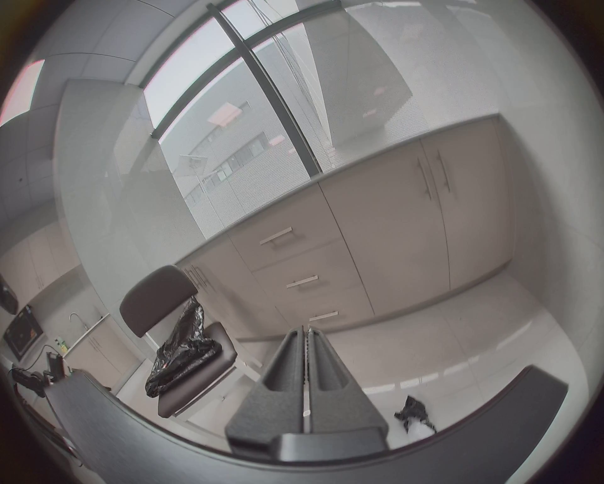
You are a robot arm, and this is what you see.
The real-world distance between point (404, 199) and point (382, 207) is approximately 8 cm.
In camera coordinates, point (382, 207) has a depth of 51 cm.
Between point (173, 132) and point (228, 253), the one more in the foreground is point (228, 253).
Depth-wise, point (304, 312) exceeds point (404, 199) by 29 cm.
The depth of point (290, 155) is 102 cm.
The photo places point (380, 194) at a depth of 49 cm.
